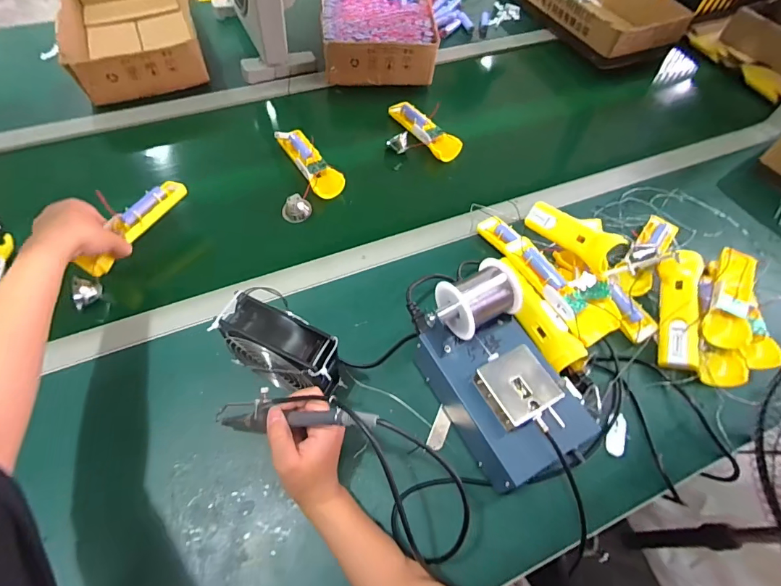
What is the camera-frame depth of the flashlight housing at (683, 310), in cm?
55.4
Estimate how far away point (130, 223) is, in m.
0.546
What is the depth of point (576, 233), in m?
0.569
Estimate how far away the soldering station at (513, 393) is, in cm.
46.5
